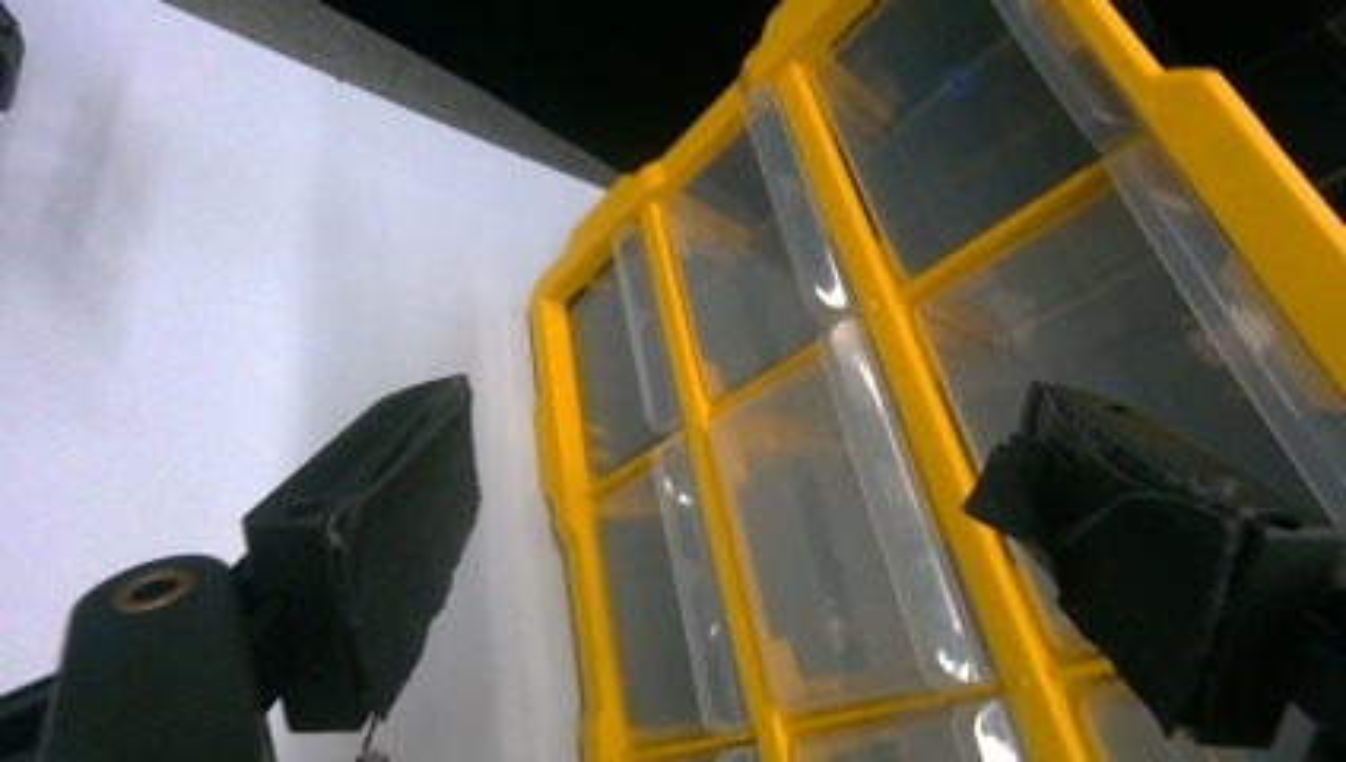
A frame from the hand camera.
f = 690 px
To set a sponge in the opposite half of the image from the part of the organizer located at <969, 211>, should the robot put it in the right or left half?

left

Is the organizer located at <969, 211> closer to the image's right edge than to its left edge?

yes

